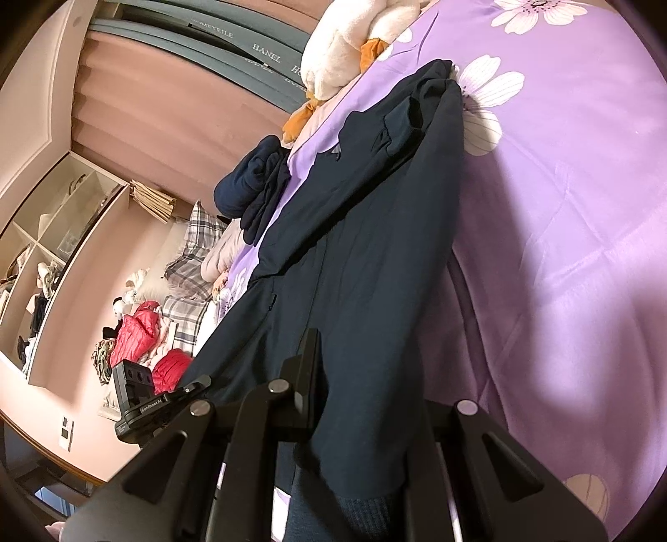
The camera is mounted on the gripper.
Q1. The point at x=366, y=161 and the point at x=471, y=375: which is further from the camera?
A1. the point at x=366, y=161

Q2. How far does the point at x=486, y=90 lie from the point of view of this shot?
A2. about 19.6 centimeters

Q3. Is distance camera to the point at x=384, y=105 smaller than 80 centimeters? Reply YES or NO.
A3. YES

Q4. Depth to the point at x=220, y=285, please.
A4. about 106.1 centimeters

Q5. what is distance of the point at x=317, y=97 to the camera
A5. about 67.1 centimeters

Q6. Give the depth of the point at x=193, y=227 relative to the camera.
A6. about 138.9 centimeters

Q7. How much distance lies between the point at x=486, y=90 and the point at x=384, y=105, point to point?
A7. about 20.6 centimeters

